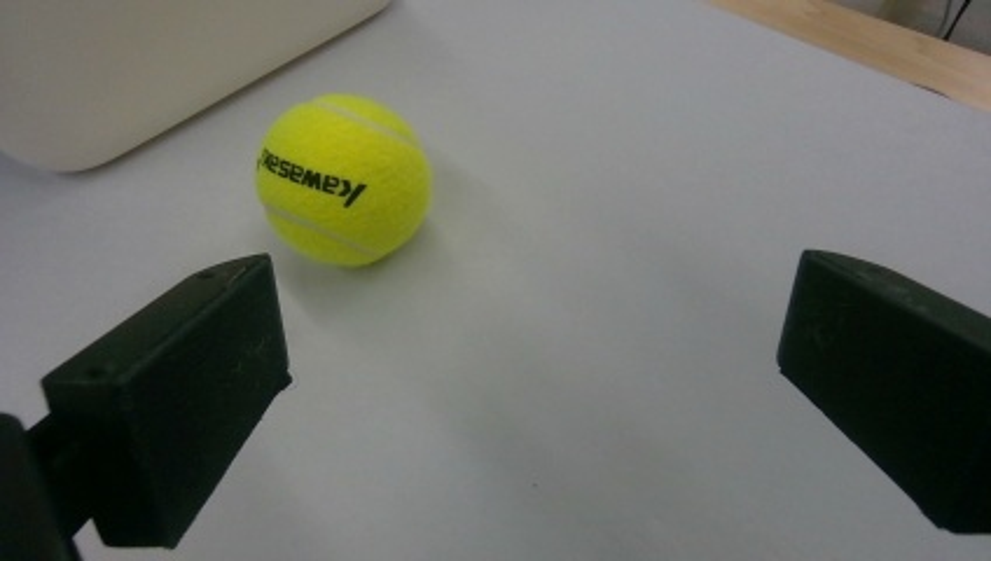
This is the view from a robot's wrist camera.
Seen from the camera, the fuzzy yellow tennis ball lies at a depth of 175 millimetres.
A grasp on the fuzzy yellow tennis ball requires a jaw opening of about 61 millimetres.
